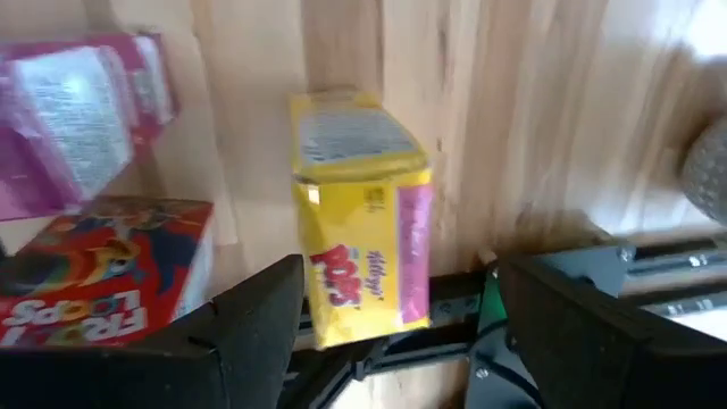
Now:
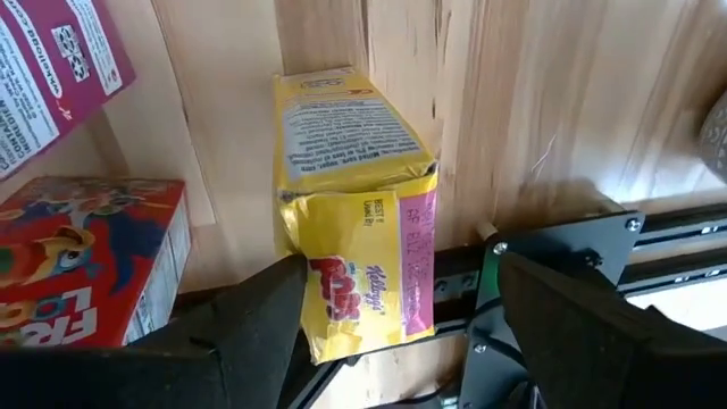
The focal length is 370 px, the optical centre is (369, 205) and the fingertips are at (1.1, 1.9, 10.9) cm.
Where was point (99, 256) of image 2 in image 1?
[143, 264]
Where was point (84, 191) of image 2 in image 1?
[126, 209]
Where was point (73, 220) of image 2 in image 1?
[118, 233]
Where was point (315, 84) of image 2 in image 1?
[328, 98]
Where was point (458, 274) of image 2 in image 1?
[461, 297]
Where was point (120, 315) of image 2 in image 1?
[166, 314]
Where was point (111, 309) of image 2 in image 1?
[157, 309]
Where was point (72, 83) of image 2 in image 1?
[142, 114]
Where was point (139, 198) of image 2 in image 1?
[174, 216]
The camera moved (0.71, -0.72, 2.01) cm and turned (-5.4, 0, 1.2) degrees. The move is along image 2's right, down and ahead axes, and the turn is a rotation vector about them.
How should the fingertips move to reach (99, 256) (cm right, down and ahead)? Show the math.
In image 1: (143, 264)
Lens distortion: small
Corrected for the turn = (143, 264) rotated by (5.4, 0, -1.2) degrees = (146, 233)
Parallax in x = 146 - 99 = 47 px
Pixels from centre = 146 - 369 = -223 px
Depth = (focal length * move right - pixels from centre * move ahead) / parallax = (370 * 0.71 - (-223) * 2.01) / 47 = (262.7 - (-448.23)) / 47 = 710.93 / 47 = 15.1 cm
Right of the camera ~ -11.2 cm
Down from the camera ~ 2.1 cm
Offset = (right, down, depth) - fingertips = (-11.2, 2.1, 15.1) - (1.1, 1.9, 10.9) = (-12.3, 0.2, 4.2) cm
Between the fingers? no
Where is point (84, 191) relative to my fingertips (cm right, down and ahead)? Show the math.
In image 1: (126, 209)
Lens distortion: small
Corrected for the turn = (126, 209) rotated by (5.4, 0, -1.2) degrees = (125, 179)
Parallax in x = 125 - 84 = 41 px
Pixels from centre = 125 - 369 = -244 px
Depth = (focal length * move right - pixels from centre * move ahead) / parallax = (370 * 0.71 - (-244) * 2.01) / 41 = (262.7 - (-490.44)) / 41 = 753.14 / 41 = 18.4 cm
Right of the camera ~ -14.4 cm
Down from the camera ~ -0.7 cm
Offset = (right, down, depth) - fingertips = (-14.4, -0.7, 18.4) - (1.1, 1.9, 10.9) = (-15.5, -2.6, 7.5) cm
Between the fingers? no
